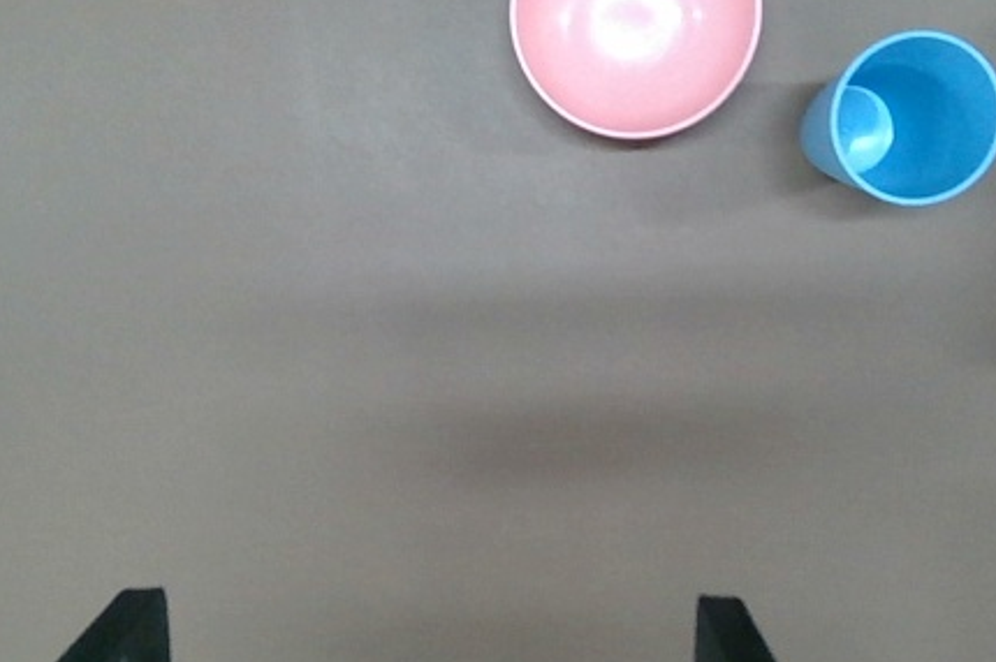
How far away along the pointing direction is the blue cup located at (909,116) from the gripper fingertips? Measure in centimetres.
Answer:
35.6 centimetres
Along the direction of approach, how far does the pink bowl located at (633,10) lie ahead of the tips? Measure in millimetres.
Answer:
382 millimetres
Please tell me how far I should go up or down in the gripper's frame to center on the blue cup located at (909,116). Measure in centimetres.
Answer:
Up by 11.7 centimetres
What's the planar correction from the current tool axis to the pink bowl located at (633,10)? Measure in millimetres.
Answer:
Right by 93 millimetres and up by 179 millimetres
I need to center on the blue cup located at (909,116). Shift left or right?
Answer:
Right
